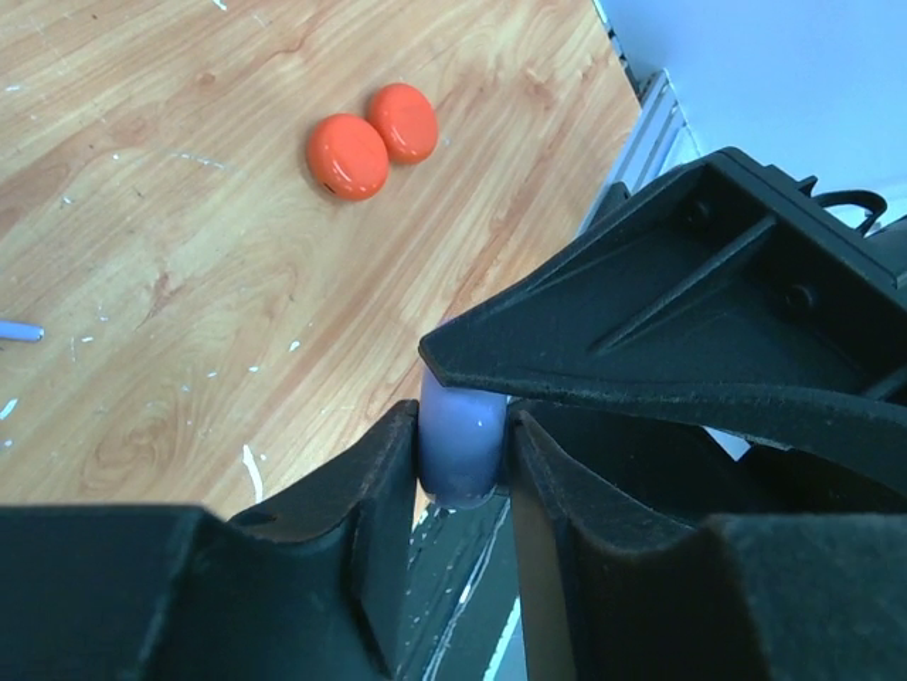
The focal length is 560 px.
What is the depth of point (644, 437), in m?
0.168
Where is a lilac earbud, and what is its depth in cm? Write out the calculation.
Position in the image: (461, 422)
Edges: (418, 436), (501, 444)
Size in the image = √((501 − 418)² + (444 − 436)²) = 83 px
Actual size ≈ 1.9 cm
Distance = focal length × actual size / size in the image = 560 × 1.9 / 83 = 12.8 cm
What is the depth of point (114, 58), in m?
0.246
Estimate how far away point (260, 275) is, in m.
0.290
